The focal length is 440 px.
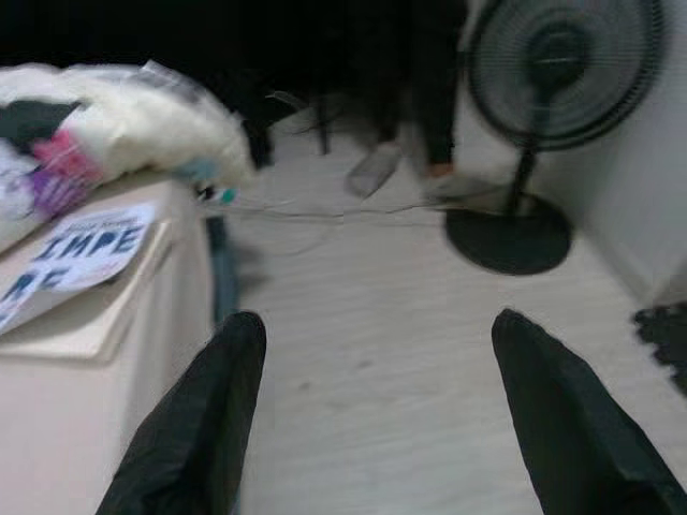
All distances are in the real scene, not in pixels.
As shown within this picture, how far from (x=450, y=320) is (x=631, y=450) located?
0.915 meters

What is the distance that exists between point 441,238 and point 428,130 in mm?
278

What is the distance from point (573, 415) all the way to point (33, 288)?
544 mm

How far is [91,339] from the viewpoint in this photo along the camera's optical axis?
424 millimetres

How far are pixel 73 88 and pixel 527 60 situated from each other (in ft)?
2.446

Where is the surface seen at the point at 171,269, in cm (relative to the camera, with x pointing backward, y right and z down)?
(-53.8, -21.5, 1.9)

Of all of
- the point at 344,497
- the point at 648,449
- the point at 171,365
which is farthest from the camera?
the point at 344,497

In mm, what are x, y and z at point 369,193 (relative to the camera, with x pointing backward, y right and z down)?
(-1257, 65, -175)

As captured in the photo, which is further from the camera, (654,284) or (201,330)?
(654,284)

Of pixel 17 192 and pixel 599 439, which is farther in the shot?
pixel 17 192

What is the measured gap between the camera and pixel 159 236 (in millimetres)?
526

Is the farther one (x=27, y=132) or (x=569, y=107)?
(x=569, y=107)

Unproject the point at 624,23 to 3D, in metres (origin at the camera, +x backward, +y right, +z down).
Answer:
(-0.752, 0.474, -0.396)

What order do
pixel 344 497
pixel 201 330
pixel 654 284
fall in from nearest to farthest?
pixel 201 330 < pixel 344 497 < pixel 654 284

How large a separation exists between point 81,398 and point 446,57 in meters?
0.965

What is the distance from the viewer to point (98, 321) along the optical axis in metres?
0.438

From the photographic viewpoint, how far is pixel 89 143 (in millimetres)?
542

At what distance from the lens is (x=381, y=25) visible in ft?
3.381

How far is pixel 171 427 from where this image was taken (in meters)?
0.065

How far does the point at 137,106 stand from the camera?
581 mm

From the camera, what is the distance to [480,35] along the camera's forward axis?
2.668ft

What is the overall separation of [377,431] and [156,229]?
0.538m

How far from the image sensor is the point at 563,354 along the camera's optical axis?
0.268 feet
